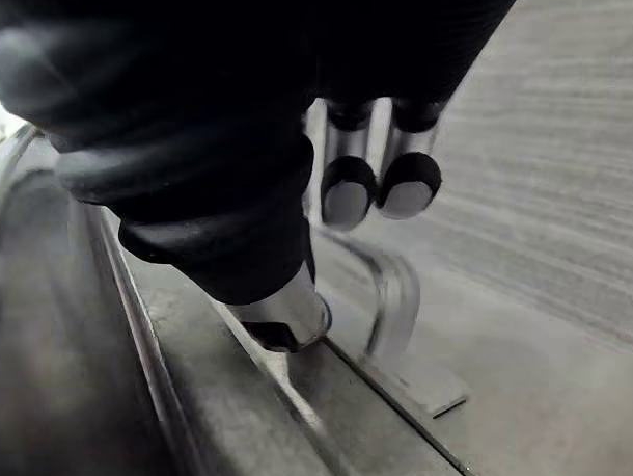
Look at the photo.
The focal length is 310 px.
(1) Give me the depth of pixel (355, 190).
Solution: 11.8 cm
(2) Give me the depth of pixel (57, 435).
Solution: 12.6 cm
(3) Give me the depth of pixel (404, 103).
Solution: 9.5 cm
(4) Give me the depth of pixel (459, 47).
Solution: 6.9 cm
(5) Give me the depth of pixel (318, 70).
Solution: 7.0 cm
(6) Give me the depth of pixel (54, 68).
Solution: 4.7 cm
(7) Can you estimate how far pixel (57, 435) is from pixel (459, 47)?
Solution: 19.9 cm
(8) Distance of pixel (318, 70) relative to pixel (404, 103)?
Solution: 3.6 cm
